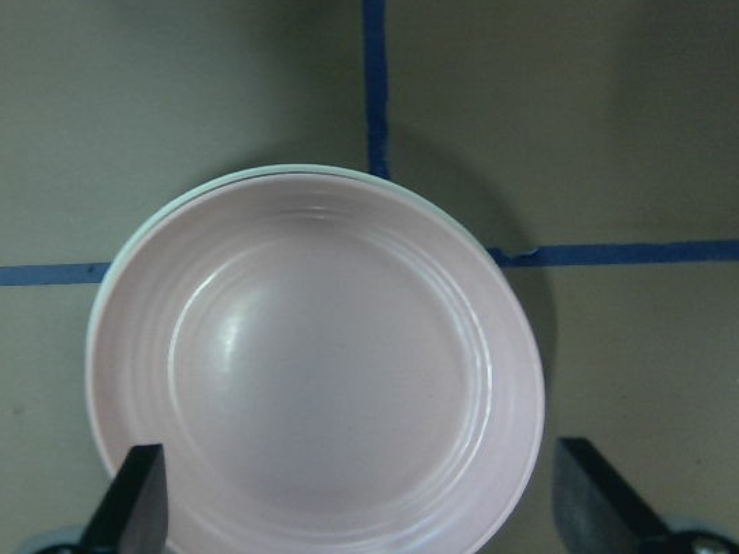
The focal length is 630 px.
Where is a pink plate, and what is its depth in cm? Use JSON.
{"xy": [321, 348], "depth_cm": 32.6}
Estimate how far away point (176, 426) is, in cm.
32.3
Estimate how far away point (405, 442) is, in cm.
32.8
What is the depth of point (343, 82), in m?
0.299
